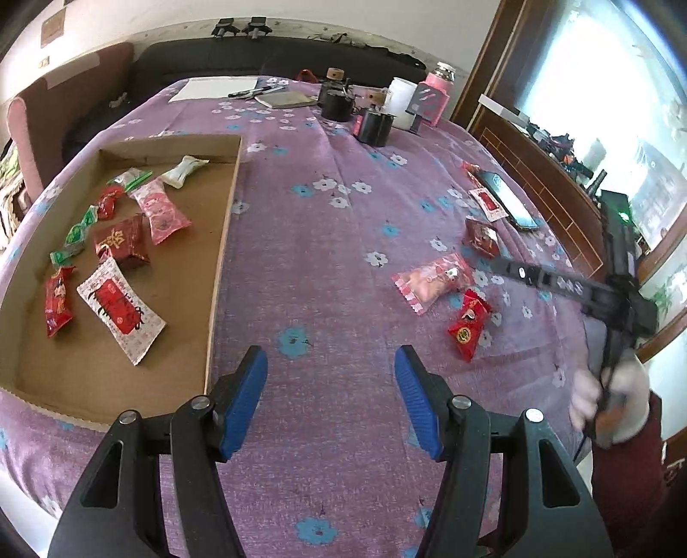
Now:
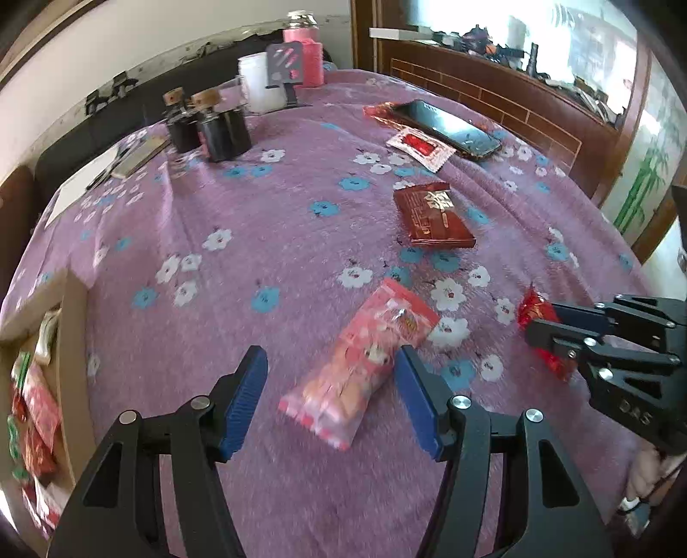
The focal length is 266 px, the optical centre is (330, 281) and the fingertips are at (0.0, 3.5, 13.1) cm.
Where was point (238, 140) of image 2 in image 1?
[380, 137]
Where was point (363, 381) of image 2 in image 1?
[442, 282]
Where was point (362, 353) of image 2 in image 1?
[443, 271]
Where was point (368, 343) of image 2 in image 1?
[446, 269]
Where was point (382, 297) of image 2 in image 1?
[452, 258]
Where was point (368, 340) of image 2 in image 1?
[446, 268]
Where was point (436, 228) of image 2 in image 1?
[485, 244]
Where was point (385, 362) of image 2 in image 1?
[453, 280]
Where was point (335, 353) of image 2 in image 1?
[429, 266]
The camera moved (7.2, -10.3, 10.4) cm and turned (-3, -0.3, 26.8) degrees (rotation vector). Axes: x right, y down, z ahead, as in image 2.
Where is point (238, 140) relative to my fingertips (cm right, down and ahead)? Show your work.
In image 1: (380, 137)
Lens distortion: too large to triangulate
Depth ≈ 26.4 cm
Right of the camera ≈ -10.7 cm
Down from the camera ≈ -16.4 cm
Offset = (right, down, depth) - fingertips = (-10.7, -16.4, 26.4) - (0.0, 3.5, 13.1) = (-10.7, -19.9, 13.3) cm
Would the fingertips close on that exact spot? no
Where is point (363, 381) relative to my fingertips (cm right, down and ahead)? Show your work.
In image 1: (442, 282)
Lens distortion: too large to triangulate
Depth ≈ 11.9 cm
Right of the camera ≈ 1.6 cm
Down from the camera ≈ 4.7 cm
Offset = (right, down, depth) - fingertips = (1.6, 4.7, 11.9) - (0.0, 3.5, 13.1) = (1.6, 1.2, -1.2) cm
Would the fingertips close on that exact spot? yes
